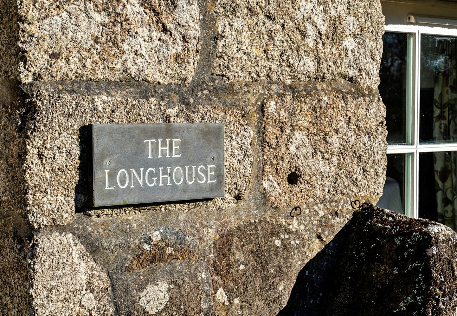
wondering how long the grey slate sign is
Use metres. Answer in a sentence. The estimated length of the grey slate sign is 0.29 metres.
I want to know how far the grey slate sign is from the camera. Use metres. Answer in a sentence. From where the picture was taken, the grey slate sign is about 1.58 metres away.
